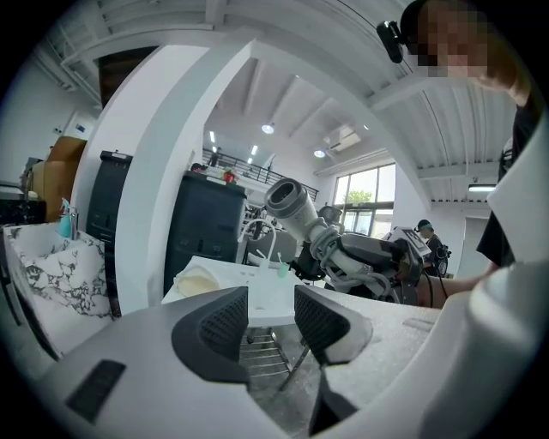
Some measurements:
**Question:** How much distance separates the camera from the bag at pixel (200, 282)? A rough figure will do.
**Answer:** About 47 cm.

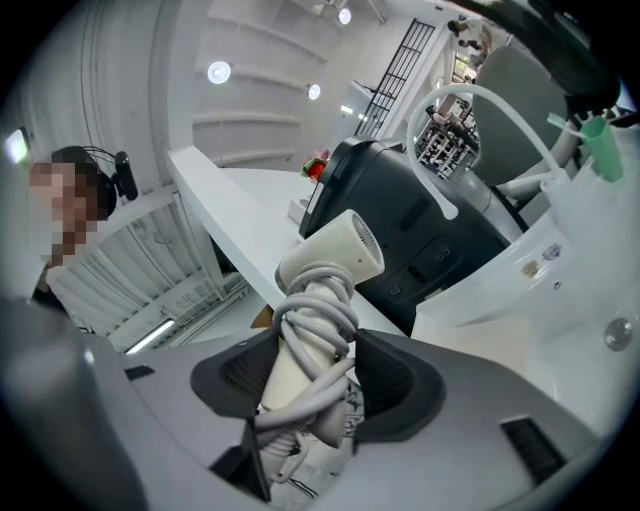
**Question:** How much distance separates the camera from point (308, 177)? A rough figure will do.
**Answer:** About 57 cm.

